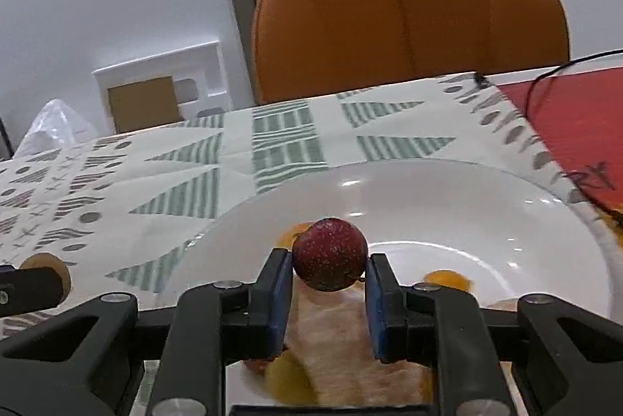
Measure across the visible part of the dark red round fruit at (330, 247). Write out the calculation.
Actual size ≈ 2.2 cm
Edge pixels: (330, 217), (330, 292)
Size in pixels = 292 − 217 = 75 px
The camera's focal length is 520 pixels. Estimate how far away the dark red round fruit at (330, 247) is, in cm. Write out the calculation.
Distance = focal length × actual size / size in pixels = 520 × 2.2 / 75 = 15.3 cm
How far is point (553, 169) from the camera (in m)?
0.307
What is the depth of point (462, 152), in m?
0.386
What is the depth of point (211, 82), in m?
1.739
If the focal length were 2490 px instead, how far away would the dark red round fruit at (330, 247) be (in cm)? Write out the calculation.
Distance = focal length × actual size / size in pixels = 2490 × 2.2 / 75 = 73.0 cm
